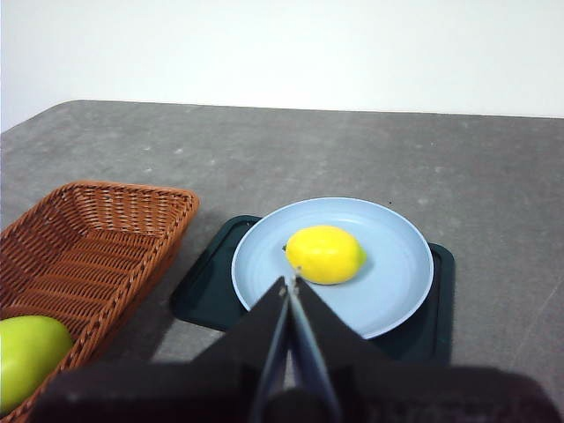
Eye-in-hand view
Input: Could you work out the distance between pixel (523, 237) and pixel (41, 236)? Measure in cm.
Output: 53.3 cm
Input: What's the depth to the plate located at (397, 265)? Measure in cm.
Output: 40.3 cm
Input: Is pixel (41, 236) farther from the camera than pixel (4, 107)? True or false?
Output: false
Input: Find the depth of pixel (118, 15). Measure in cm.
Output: 79.7 cm
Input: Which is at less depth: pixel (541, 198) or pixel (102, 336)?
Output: pixel (102, 336)
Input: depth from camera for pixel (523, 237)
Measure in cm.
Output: 43.5 cm
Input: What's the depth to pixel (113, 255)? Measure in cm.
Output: 46.2 cm
